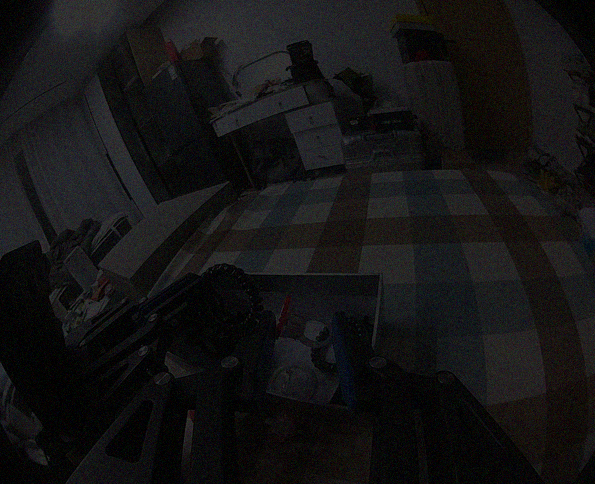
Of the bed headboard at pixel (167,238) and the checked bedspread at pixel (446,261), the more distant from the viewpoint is the bed headboard.
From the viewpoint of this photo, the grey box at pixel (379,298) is 141 millimeters away.
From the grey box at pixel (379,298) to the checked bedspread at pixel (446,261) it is 138 millimeters.
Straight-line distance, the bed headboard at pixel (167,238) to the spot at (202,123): 1611 millimeters.
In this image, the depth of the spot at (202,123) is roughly 1493 millimeters.
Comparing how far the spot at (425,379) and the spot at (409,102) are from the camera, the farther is the spot at (409,102).
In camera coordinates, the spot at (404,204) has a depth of 328 millimeters.
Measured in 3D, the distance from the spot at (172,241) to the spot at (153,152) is 2286 millimeters.
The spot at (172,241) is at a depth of 421 millimeters.
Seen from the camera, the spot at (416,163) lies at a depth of 1100 millimeters.
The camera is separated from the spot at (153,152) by 1881 millimeters.
